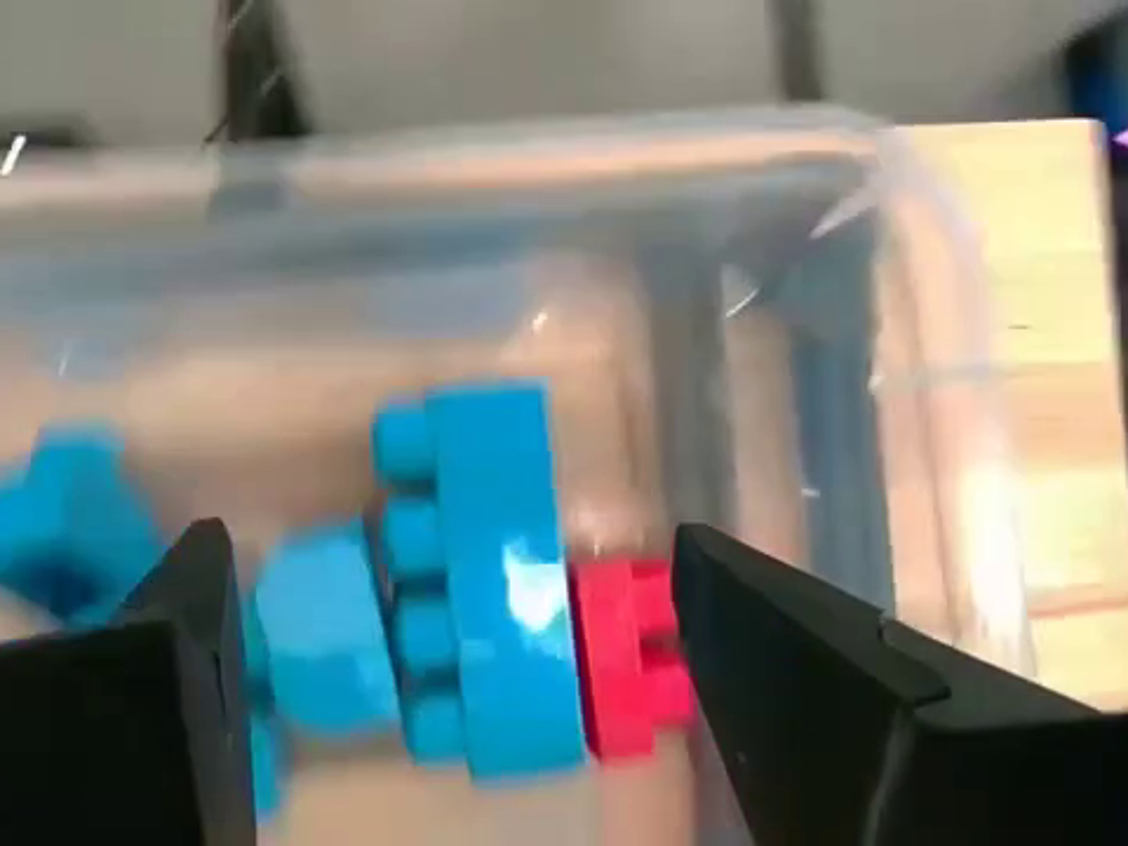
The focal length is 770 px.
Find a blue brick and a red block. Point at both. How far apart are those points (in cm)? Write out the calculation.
Blue brick: at (459, 442), depth ~ 24.2 cm
Red block: at (633, 670), depth ~ 24.8 cm
Difference in the image plane ~ 9.3 cm
Depth difference = 24.8 - 24.2 = 0.6 cm
Distance = sqrt(difference in the image plane**2 + depth difference**2) = sqrt(9.3**2 + 0.6**2) = 9.3 cm
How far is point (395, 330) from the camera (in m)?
0.278
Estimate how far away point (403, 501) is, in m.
0.251
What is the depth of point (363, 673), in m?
0.240
